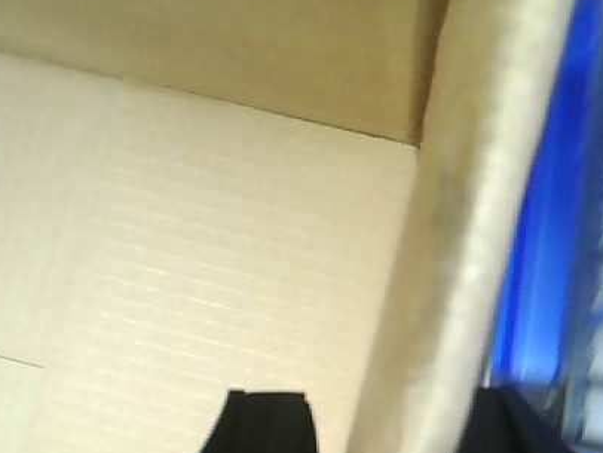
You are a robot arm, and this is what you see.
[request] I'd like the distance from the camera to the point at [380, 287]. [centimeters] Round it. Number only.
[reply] 30
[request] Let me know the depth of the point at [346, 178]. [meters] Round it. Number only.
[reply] 0.31
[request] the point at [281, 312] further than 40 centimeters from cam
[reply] Nope
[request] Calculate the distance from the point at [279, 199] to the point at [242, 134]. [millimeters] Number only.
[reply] 32
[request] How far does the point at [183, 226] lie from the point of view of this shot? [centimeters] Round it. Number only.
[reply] 32
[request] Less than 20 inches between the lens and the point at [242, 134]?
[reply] Yep
